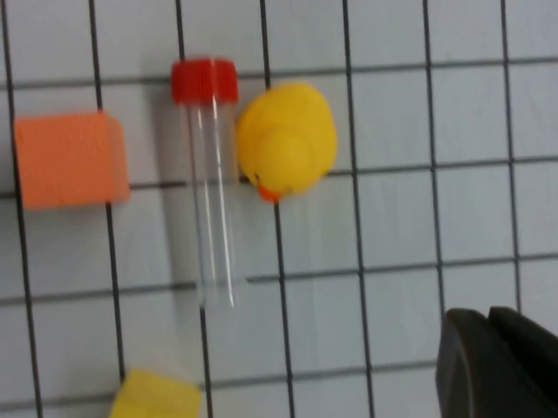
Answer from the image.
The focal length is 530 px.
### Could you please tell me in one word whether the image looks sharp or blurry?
Blurry

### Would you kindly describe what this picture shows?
A clear tube with a red cap, a yellow rubber duck, an orange block and a yellow block lie on a light surface marked with dark lines, with part of a dark gripper at the lower right.

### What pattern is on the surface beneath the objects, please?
A grid of dark lines

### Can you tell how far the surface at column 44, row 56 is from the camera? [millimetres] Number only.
265

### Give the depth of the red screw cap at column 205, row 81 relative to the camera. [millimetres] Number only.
245

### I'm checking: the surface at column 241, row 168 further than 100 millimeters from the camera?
yes

